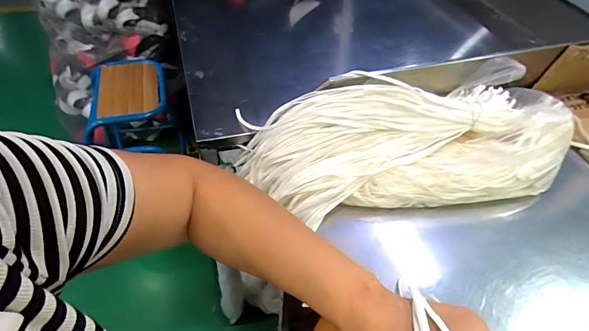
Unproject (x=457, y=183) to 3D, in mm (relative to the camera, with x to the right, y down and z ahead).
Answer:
(228, 25, 529)

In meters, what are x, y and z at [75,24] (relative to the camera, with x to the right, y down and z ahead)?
(-0.840, -0.542, 1.432)

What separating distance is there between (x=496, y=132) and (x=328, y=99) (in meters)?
0.259

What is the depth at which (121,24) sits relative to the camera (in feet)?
4.784

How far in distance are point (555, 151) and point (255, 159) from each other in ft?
1.416

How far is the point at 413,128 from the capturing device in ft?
1.815

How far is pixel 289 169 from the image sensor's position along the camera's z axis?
529 millimetres

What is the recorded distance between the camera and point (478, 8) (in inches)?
48.99

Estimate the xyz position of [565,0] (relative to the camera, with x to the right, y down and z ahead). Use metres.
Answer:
(1.056, -0.641, 1.474)

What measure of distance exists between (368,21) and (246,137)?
0.728 metres

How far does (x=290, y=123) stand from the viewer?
0.550m

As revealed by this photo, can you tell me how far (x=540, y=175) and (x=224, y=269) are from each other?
682 mm

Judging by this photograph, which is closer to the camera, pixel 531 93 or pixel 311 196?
pixel 311 196

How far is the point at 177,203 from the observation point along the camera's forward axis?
1.086ft

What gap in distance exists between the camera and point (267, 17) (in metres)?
1.022

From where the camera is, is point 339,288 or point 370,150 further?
point 370,150

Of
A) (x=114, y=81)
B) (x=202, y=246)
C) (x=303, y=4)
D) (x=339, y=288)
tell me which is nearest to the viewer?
(x=339, y=288)

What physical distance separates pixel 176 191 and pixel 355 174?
269 millimetres

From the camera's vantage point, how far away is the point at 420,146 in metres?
0.557

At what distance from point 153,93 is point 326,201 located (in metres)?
1.027

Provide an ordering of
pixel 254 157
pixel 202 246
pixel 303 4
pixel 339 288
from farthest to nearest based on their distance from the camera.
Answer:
pixel 303 4 → pixel 254 157 → pixel 202 246 → pixel 339 288

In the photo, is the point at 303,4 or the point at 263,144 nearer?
the point at 263,144

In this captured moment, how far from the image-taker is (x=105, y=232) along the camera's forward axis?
26.1cm
